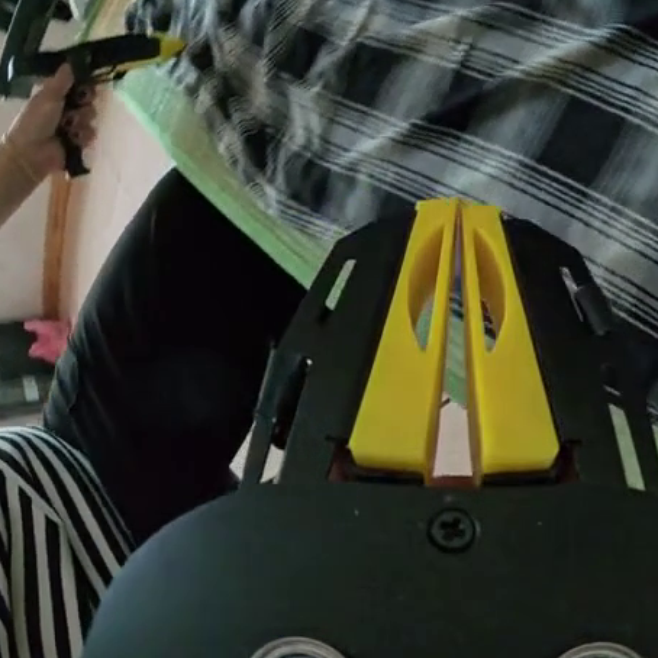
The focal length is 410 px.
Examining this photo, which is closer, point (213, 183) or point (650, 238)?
point (650, 238)

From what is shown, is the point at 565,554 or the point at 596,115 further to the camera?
the point at 596,115

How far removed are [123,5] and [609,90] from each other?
0.824 meters

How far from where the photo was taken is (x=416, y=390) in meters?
0.072

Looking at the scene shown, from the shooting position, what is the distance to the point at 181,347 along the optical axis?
16.14 inches

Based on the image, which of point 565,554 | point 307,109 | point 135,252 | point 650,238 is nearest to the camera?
point 565,554

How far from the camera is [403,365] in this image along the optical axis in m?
0.076

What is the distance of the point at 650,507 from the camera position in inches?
1.74

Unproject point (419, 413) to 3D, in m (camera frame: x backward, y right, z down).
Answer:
(-0.070, 0.015, 0.015)

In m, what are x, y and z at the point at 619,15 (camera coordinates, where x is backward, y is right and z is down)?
(-0.122, 0.137, -0.151)

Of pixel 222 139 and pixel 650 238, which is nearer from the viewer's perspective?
pixel 650 238

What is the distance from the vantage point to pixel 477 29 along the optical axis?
17.6 cm

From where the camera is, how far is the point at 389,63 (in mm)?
220

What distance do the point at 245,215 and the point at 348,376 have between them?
275 mm

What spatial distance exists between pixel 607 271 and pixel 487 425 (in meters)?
0.143

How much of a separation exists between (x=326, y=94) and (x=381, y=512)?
0.274 m

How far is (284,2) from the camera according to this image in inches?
10.75

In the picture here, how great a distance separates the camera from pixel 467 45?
182 mm

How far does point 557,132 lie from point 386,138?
10.6cm

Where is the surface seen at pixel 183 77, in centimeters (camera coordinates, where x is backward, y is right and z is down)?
(-38.9, -17.8, -25.7)

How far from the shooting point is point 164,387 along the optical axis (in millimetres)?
405

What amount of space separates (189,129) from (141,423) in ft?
0.946

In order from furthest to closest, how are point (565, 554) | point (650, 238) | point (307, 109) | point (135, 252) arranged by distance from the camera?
point (135, 252) → point (307, 109) → point (650, 238) → point (565, 554)
